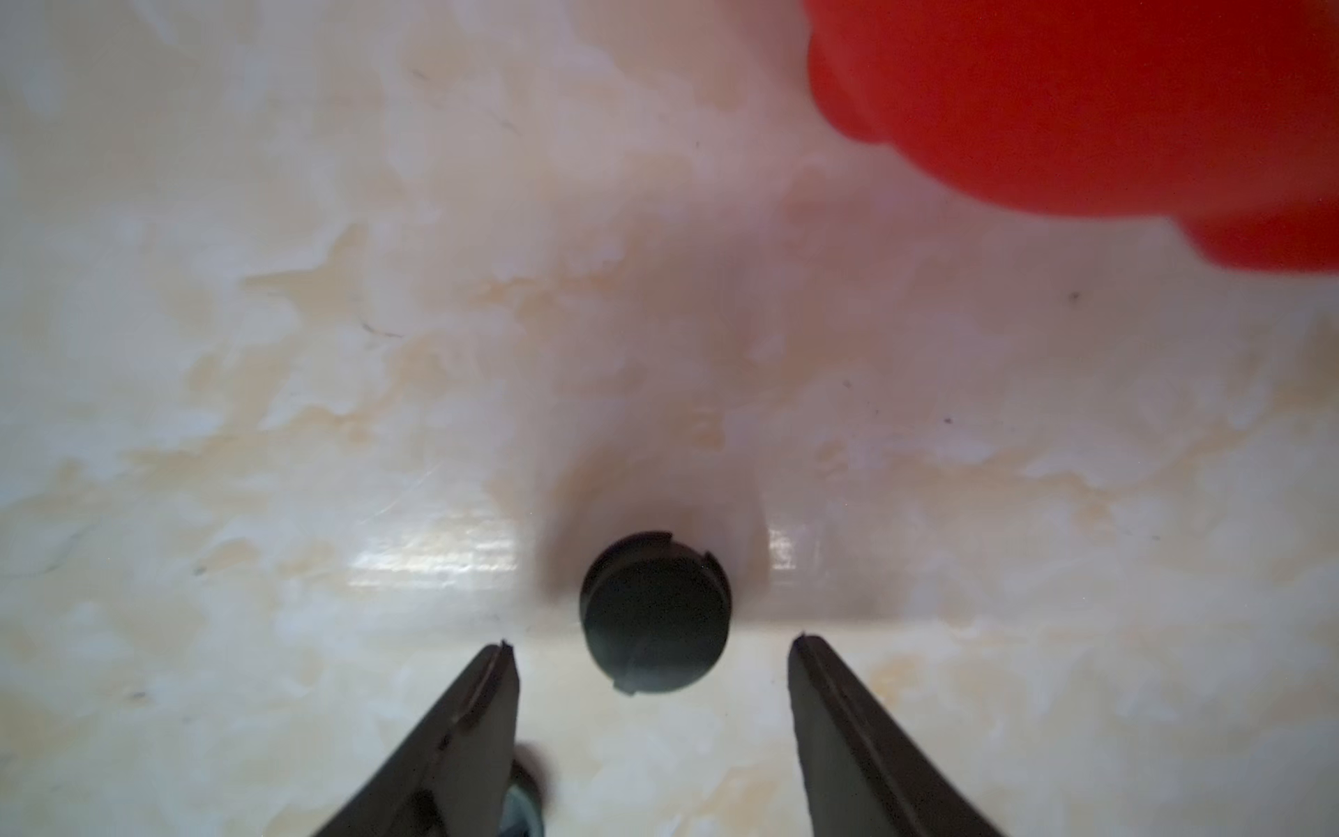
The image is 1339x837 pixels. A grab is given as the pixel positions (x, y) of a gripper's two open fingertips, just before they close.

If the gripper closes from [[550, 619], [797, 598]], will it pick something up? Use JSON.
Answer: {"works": false, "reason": "slips"}

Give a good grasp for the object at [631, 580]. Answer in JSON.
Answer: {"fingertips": [[644, 451], [681, 750]]}

